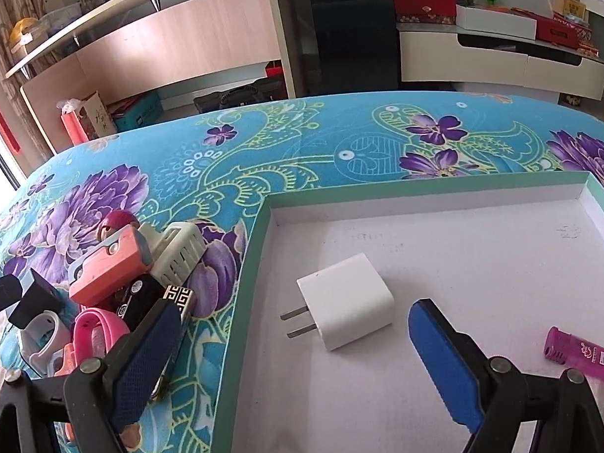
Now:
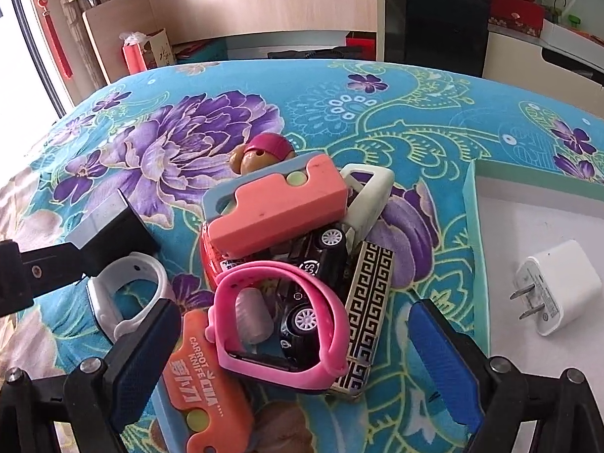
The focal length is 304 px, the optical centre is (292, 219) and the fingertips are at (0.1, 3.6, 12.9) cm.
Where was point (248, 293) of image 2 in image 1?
[98, 330]
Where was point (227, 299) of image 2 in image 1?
[81, 335]
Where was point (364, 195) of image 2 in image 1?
[168, 250]
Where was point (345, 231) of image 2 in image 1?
[153, 279]
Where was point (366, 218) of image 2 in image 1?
[168, 267]
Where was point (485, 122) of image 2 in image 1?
[323, 144]
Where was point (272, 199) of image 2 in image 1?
[98, 266]
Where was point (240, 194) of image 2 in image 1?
[85, 264]
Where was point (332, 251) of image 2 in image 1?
[137, 297]
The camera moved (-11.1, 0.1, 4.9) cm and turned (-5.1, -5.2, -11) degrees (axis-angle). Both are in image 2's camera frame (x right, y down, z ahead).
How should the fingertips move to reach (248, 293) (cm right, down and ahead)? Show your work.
In image 1: (98, 330)
Lens distortion: too large to triangulate
Estimated depth ~ 14.0 cm
Right of the camera = (x - centre x) * depth / focal length = (248 - 292) * 14.0 / 304 = -2.0 cm
Down from the camera = (y - centre y) * depth / focal length = (293 - 219) * 14.0 / 304 = 3.4 cm
From the fingertips = (right, down, depth) - fingertips = (-2.0, 3.4, 14.0) - (0.1, 3.6, 12.9) = (-2.1, -0.2, 1.1) cm
Between the fingers? maybe
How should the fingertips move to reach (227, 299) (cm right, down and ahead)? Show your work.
In image 1: (81, 335)
Lens distortion: too large to triangulate
Estimated depth ~ 13.1 cm
Right of the camera ~ -2.9 cm
Down from the camera ~ 3.6 cm
From the fingertips = (right, down, depth) - fingertips = (-2.9, 3.6, 13.1) - (0.1, 3.6, 12.9) = (-3.0, 0.0, 0.2) cm
Between the fingers? maybe
